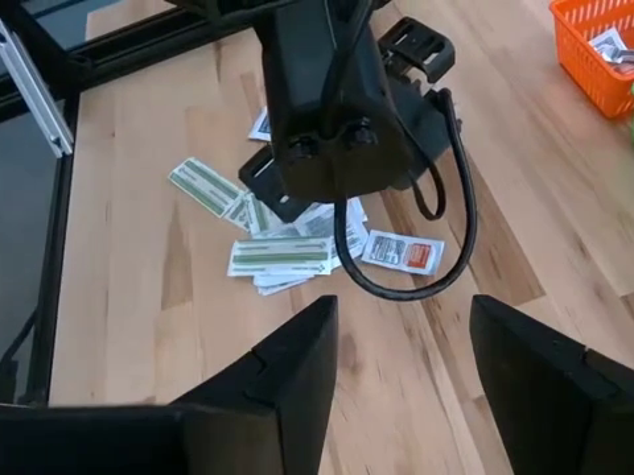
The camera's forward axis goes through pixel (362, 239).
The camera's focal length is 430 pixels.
Give me the position of the green strip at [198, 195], taking the gripper's closed fingertip point as the reference, in metres along the camera axes (x right, y down, z forward).
Answer: (-0.179, -0.060, 0.312)
